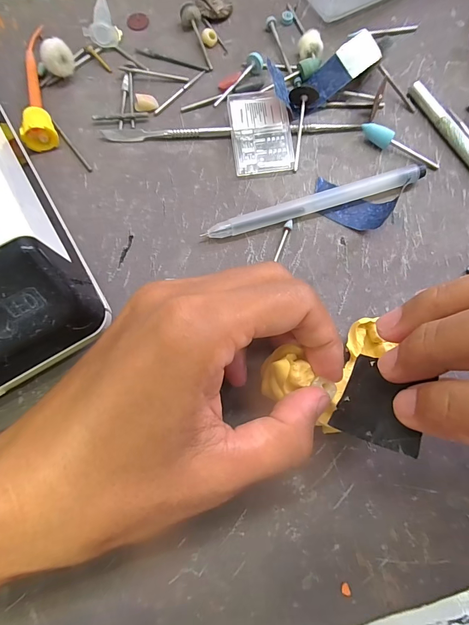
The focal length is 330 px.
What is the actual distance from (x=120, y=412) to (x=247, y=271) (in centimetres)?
6.9

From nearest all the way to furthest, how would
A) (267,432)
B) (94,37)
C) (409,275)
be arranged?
(267,432) < (409,275) < (94,37)

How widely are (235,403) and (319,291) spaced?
0.240 ft

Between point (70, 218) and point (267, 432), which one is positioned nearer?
point (267, 432)

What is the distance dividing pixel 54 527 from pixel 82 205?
156mm

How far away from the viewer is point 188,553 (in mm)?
147

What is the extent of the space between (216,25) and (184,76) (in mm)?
46

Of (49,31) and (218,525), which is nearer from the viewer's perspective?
(218,525)

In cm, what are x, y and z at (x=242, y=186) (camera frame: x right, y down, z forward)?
(0.5, -7.2, 19.0)

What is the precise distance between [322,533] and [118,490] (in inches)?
4.07

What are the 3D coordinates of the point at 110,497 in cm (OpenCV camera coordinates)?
(-3.6, 5.3, 9.5)

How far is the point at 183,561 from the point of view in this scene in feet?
0.482

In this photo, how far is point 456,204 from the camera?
19.1 cm

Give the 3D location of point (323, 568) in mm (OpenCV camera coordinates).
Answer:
(39, 114, 148)

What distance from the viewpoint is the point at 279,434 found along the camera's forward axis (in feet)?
0.384

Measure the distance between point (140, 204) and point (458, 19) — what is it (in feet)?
0.807

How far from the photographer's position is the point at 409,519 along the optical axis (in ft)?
0.503

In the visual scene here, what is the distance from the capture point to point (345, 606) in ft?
0.472

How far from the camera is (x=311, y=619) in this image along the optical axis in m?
0.142

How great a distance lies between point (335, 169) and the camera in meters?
0.195

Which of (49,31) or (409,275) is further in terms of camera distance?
(49,31)

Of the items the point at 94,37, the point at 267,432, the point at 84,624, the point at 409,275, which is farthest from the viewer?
the point at 94,37

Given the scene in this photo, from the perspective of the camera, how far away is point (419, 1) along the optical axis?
226 mm
